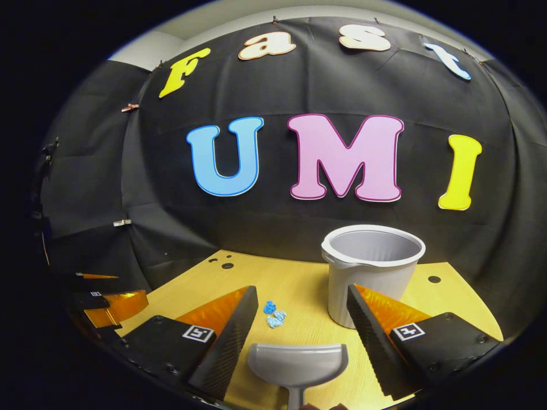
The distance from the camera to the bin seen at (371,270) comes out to 0.246 m.
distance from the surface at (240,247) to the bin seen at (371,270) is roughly 0.591 m
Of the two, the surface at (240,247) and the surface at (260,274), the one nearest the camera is the surface at (260,274).
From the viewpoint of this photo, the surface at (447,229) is 0.411 m away.
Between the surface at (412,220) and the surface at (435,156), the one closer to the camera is the surface at (435,156).
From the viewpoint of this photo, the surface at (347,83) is 0.412 m away.
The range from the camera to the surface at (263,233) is 0.680 m.
